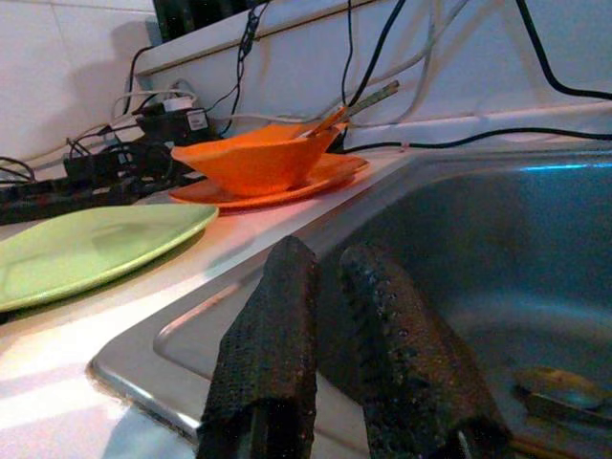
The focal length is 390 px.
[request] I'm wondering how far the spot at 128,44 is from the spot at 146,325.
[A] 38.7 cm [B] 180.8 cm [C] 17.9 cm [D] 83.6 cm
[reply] D
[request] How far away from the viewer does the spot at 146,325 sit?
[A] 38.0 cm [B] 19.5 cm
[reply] B
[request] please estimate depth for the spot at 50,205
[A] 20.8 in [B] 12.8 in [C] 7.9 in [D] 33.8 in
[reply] A
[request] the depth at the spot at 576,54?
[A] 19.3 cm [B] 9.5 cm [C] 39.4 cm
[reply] C
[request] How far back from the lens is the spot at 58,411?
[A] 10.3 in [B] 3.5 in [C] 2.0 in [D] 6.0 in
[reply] D
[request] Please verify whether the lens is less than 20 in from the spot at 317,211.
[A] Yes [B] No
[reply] A
